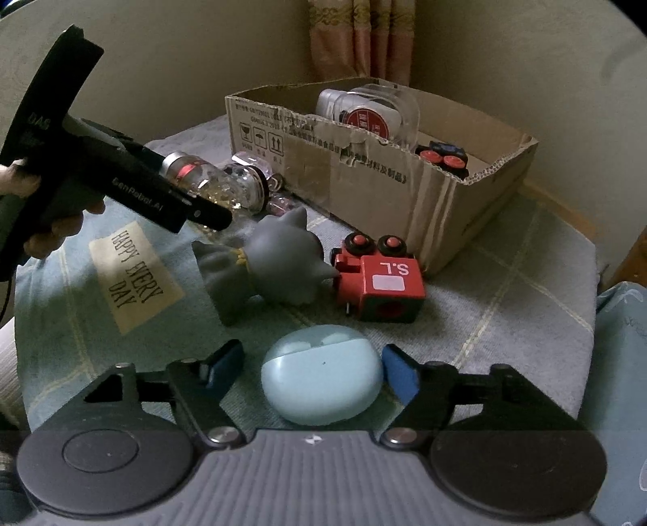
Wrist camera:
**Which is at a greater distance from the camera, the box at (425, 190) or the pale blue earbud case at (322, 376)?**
box

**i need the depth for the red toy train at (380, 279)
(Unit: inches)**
6

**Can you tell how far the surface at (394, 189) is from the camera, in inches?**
7

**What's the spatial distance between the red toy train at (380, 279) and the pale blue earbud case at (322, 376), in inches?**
3

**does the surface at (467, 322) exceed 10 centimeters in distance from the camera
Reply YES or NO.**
YES

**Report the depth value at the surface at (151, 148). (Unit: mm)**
346

